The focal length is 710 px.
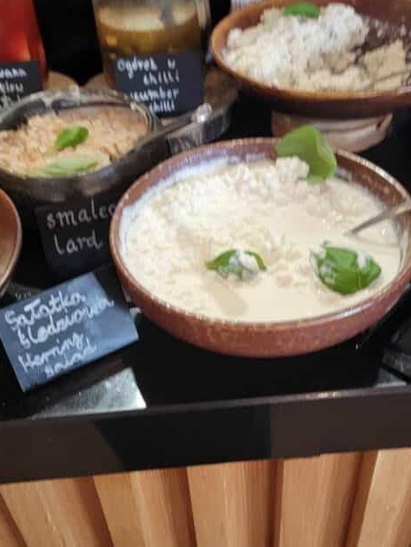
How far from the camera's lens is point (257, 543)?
3.27 ft

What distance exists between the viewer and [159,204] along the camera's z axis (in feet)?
2.78

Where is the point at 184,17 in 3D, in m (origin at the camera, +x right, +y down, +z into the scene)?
(-0.03, -0.39, 1.08)

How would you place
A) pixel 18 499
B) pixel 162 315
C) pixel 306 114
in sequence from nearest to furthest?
pixel 162 315
pixel 18 499
pixel 306 114

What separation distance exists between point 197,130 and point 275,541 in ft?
1.92

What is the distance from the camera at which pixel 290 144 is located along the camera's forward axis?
0.87 m

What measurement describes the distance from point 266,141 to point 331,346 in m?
0.29

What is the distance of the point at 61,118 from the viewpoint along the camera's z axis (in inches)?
39.0

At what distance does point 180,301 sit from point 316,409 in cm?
18

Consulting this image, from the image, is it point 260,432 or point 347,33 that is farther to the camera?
point 347,33

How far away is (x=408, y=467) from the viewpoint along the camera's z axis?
0.85 m

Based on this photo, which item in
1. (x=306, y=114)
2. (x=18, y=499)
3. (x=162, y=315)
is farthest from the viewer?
(x=306, y=114)

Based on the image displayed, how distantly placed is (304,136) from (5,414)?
46 centimetres

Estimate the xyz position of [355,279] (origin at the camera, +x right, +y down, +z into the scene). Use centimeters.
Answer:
(15, 1, 71)

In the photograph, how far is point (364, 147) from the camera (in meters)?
1.06

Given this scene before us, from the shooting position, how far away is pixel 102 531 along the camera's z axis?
944mm

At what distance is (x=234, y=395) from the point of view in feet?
2.44

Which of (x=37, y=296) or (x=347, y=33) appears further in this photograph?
(x=347, y=33)

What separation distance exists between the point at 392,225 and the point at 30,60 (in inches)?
23.5

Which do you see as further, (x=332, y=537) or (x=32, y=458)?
(x=332, y=537)

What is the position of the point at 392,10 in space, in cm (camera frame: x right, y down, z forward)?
(29, -41, 111)

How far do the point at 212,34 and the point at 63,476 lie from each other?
0.68m

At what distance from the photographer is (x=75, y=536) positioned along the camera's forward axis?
35.8 inches
